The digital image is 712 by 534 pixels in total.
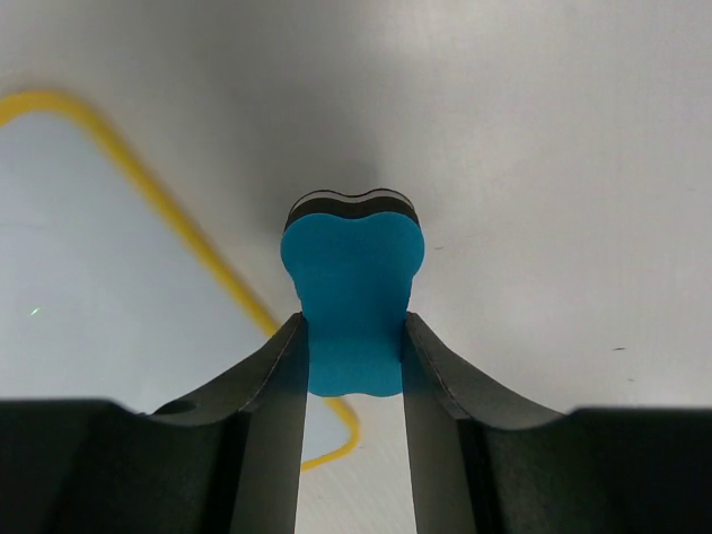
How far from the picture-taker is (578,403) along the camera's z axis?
0.752 feet

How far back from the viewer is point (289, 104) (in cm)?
14.5

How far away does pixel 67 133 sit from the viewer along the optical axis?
14.5cm

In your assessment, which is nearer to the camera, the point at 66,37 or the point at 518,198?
the point at 66,37

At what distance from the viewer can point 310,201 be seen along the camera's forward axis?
12.8 cm

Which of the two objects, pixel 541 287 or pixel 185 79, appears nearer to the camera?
pixel 185 79

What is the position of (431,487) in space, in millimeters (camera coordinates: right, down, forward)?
(15, 43, 86)

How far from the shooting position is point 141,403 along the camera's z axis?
0.218 meters

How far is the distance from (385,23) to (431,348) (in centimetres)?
9.7

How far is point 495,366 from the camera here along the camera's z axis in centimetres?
21.3

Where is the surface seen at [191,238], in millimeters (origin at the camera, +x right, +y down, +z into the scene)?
(-63, -11, 168)

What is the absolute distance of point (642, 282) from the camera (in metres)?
0.188

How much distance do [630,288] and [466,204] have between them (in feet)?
0.289

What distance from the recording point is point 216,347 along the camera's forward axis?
199 millimetres

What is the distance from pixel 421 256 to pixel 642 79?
0.095m

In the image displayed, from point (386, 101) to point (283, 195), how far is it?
0.049m

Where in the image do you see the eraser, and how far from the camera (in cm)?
[351, 268], 12.8 cm

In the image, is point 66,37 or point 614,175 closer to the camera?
point 66,37
